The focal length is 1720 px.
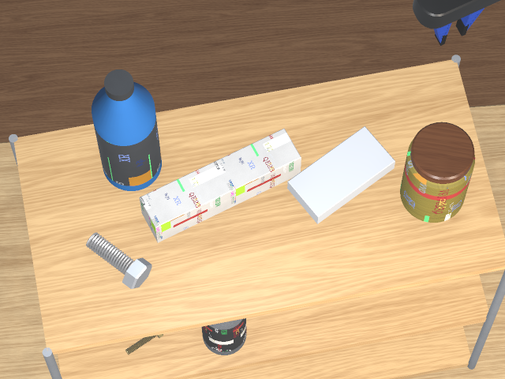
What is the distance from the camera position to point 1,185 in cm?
236.0

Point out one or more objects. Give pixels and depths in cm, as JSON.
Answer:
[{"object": "bolt", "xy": [121, 261], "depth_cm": 188.2}, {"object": "bottle", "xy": [126, 132], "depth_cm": 179.9}]

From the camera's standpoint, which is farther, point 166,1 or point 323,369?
point 166,1

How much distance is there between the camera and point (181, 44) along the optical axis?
3.12m

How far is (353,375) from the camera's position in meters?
2.24

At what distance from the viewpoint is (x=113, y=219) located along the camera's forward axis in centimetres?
192.5

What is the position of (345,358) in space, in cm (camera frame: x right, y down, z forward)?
(12.1, 22.0, 225.3)

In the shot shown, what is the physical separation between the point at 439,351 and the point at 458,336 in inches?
1.33

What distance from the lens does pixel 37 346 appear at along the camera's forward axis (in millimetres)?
2273

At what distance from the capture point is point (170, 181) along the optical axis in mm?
1943

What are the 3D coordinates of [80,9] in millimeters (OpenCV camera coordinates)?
(-315, -328, 3150)

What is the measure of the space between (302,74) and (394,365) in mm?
959

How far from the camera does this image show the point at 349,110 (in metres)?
1.98

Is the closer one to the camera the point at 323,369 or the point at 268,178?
the point at 268,178

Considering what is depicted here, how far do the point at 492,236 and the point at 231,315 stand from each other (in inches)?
11.98

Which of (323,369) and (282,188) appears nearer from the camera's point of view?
(282,188)

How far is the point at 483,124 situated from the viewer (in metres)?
2.40

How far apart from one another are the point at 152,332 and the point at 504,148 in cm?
71.2
